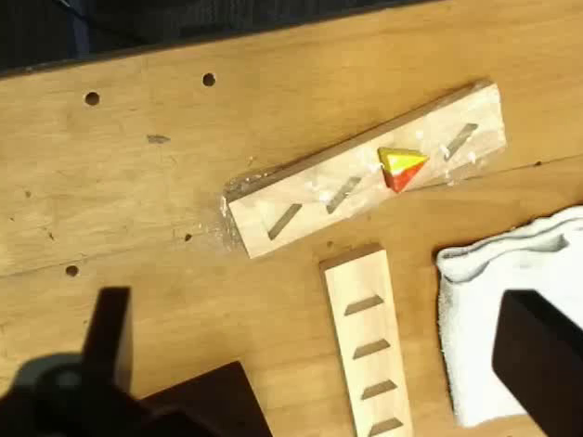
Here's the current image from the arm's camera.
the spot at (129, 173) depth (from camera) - 47cm
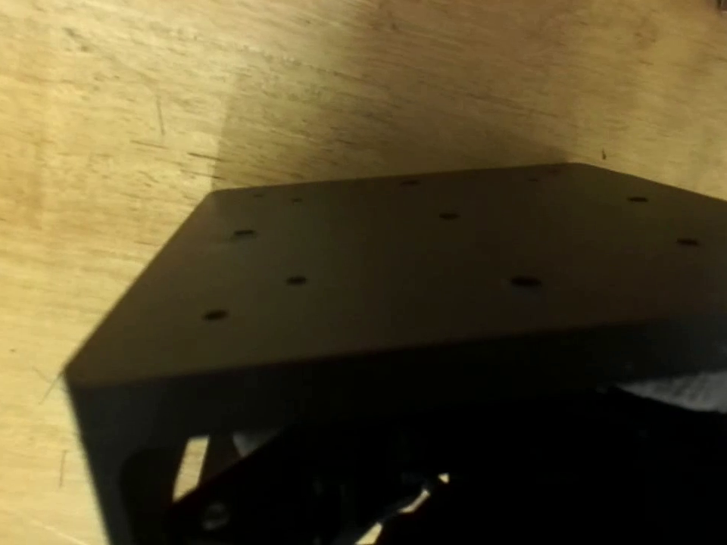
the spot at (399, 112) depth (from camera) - 19cm
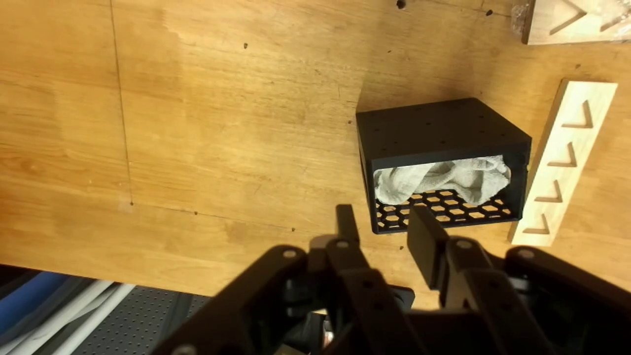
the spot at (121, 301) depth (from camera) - 98cm
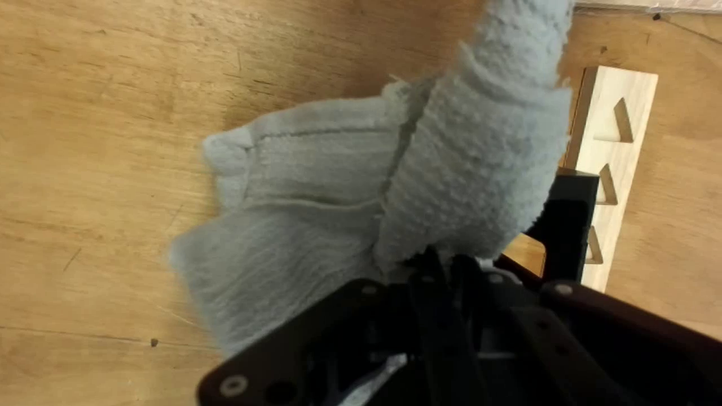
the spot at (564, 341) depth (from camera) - 9cm
